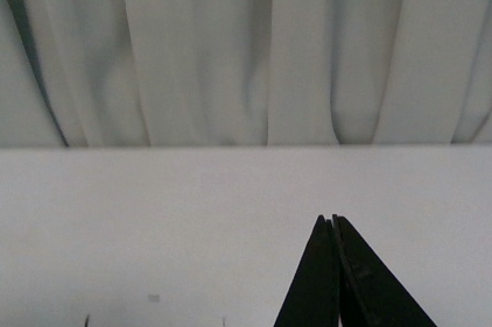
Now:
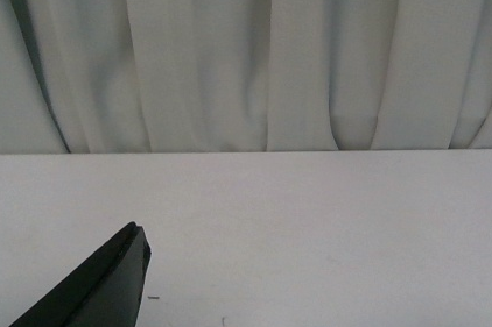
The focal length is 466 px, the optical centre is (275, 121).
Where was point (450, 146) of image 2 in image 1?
[453, 141]
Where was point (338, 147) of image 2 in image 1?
[339, 141]
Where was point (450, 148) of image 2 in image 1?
[453, 143]
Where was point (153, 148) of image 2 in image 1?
[152, 142]
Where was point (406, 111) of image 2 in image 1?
[408, 106]
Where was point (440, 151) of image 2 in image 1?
[442, 146]
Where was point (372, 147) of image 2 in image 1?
[373, 141]
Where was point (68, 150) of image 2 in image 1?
[66, 144]
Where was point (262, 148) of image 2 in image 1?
[263, 143]
